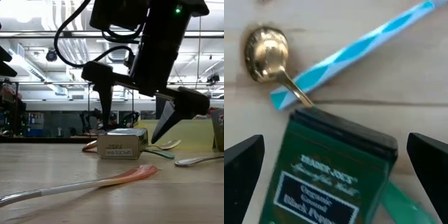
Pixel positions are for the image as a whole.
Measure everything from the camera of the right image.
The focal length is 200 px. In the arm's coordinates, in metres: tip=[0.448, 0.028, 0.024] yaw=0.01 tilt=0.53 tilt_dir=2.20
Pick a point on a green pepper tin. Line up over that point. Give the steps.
Green pepper tin: at (326, 173)
Going straight down, the gripper lands at: (341, 145)
Offset right in the picture ≈ -0.006 m
Offset up in the picture ≈ -0.013 m
Picture right, in the arm's axes = (cos(yaw), sin(yaw)) = (cos(0.01), sin(0.01)) = (1.000, 0.010)
Picture up, in the arm's axes = (-sin(yaw), cos(yaw)) = (-0.010, 1.000)
Move = offset right × picture right + offset up × picture up = -0.006 × (1.000, 0.010) + (-0.013) × (-0.010, 1.000) = (-0.006, -0.013) m
New position = tip + move = (0.448, 0.028) + (-0.006, -0.013) = (0.442, 0.015) m
Distance to move = √((-0.006)² + (-0.013)²) = 0.014 m
Lined up already (within 0.02 m)? 0.014 < 0.02, so yes
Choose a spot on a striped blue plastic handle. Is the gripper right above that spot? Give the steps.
Striped blue plastic handle: at (366, 40)
Going straight down, the gripper lands at: (341, 145)
Offset right in the picture ≈ 0.012 m
Offset up in the picture ≈ 0.065 m
Picture right, in the arm's axes = (cos(yaw), sin(yaw)) = (cos(0.01), sin(0.01)) = (1.000, 0.010)
Picture up, in the arm's axes = (-sin(yaw), cos(yaw)) = (-0.010, 1.000)
Move = offset right × picture right + offset up × picture up = 0.012 × (1.000, 0.010) + 0.065 × (-0.010, 1.000) = (0.011, 0.065) m
New position = tip + move = (0.448, 0.028) + (0.011, 0.065) = (0.459, 0.093) m
Distance to move = √(0.011² + 0.065²) = 0.066 m
Lined up (within 0.02 m)? 0.066 ≥ 0.02, so no
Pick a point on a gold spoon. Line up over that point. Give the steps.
Gold spoon: at (268, 53)
Going straight down, the gripper lands at: (341, 145)
Offset right in the picture ≈ -0.061 m
Offset up in the picture ≈ 0.065 m
Picture right, in the arm's axes = (cos(yaw), sin(yaw)) = (cos(0.01), sin(0.01)) = (1.000, 0.010)
Picture up, in the arm's axes = (-sin(yaw), cos(yaw)) = (-0.010, 1.000)
Move = offset right × picture right + offset up × picture up = -0.061 × (1.000, 0.010) + 0.065 × (-0.010, 1.000) = (-0.062, 0.064) m
New position = tip + move = (0.448, 0.028) + (-0.062, 0.064) = (0.386, 0.092) m
Distance to move = √((-0.062)² + 0.064²) = 0.089 m
Lined up already (within 0.02 m)? 0.089 ≥ 0.02, so no
